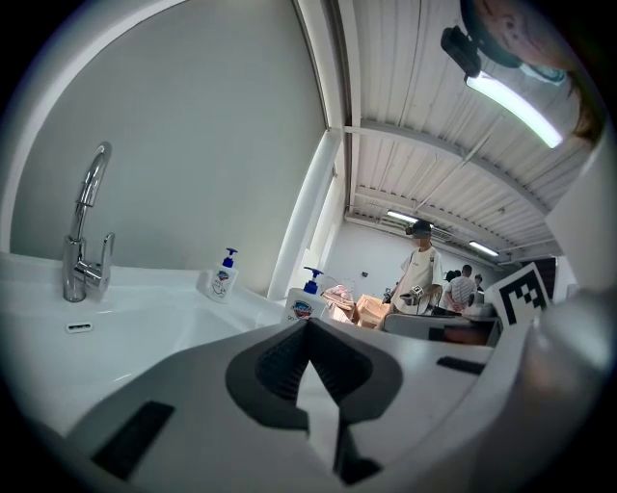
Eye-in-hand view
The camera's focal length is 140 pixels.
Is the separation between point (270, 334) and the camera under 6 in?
yes
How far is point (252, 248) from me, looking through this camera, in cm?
97.5
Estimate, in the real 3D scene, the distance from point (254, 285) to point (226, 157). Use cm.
93.2
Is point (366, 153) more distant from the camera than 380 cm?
no
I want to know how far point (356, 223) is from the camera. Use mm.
3941
